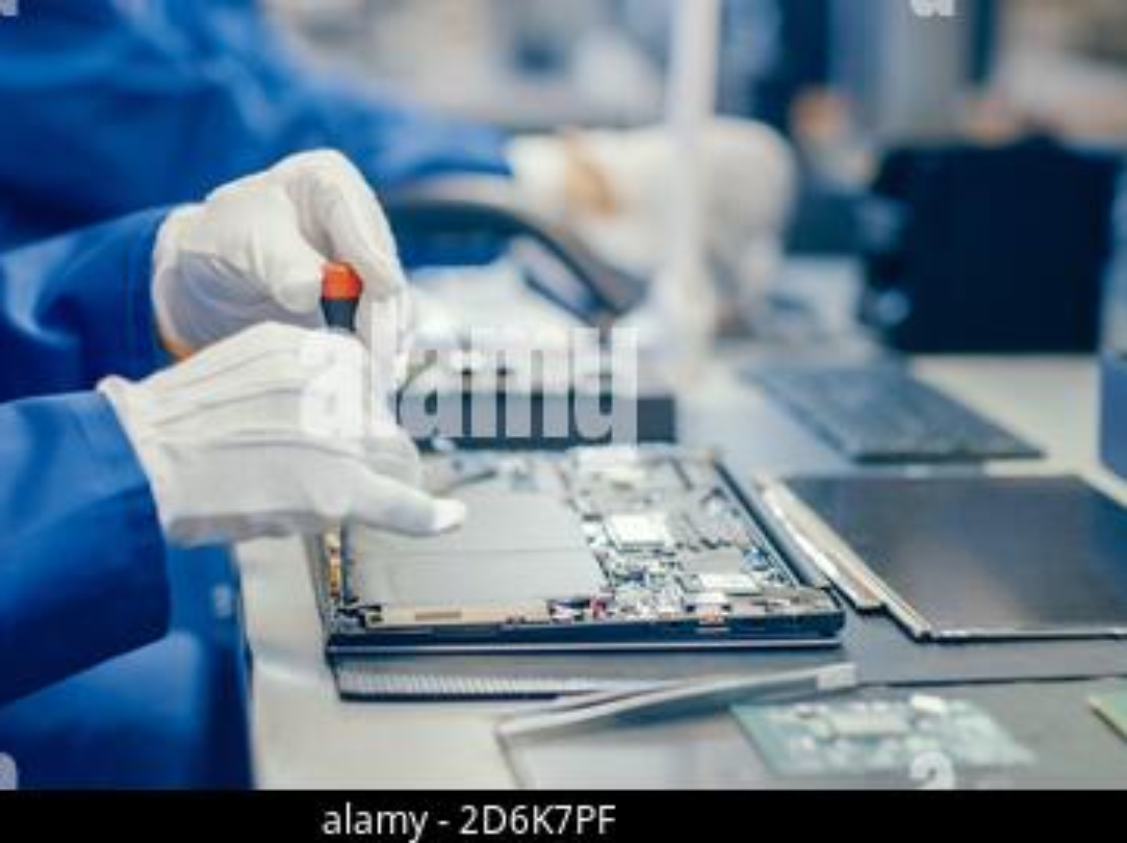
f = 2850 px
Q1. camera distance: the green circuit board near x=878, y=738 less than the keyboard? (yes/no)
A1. Yes

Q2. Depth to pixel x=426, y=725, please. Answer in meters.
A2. About 1.37 meters

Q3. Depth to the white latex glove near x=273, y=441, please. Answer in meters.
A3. About 1.42 meters

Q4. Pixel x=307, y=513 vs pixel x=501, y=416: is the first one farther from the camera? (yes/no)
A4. No

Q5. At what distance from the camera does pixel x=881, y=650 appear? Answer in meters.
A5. About 1.43 meters

